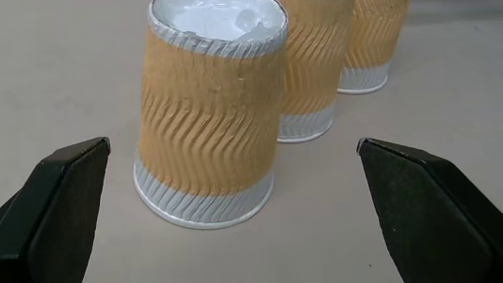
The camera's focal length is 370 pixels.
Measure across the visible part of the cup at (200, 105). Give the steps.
Real span ≈ 5.7 cm
Opposite edges: (141, 100), (278, 112)
Span in pixels = √((278 − 141)² + (112 − 100)²) = 138 px
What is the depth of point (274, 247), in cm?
15.4
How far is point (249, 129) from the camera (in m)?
0.148
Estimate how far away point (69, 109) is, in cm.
21.7
